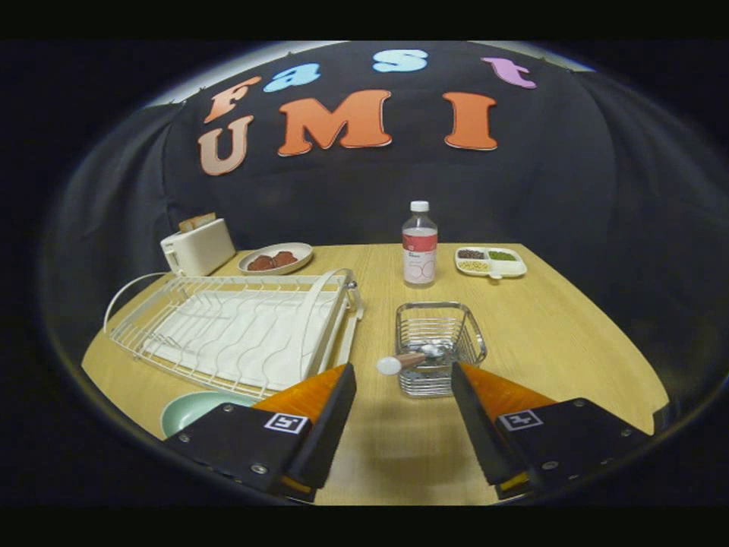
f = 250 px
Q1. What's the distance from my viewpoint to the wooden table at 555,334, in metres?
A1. 0.295 m

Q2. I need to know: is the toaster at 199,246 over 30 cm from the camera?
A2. yes

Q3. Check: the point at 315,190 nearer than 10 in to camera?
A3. no

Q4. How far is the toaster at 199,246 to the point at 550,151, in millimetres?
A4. 1013 mm

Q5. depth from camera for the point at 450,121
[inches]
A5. 20.0 in

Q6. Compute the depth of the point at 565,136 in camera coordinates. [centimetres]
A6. 43.4 cm

